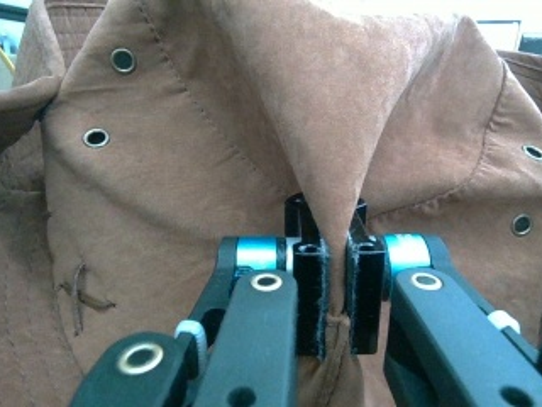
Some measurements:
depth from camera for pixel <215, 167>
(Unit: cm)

about 17.7 cm

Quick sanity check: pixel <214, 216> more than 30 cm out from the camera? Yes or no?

no

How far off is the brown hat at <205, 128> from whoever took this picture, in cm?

about 18.1 cm

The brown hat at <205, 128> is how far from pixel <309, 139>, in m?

about 0.083 m

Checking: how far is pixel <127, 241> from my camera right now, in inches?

about 6.8 in

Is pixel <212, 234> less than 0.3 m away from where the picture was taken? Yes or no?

yes

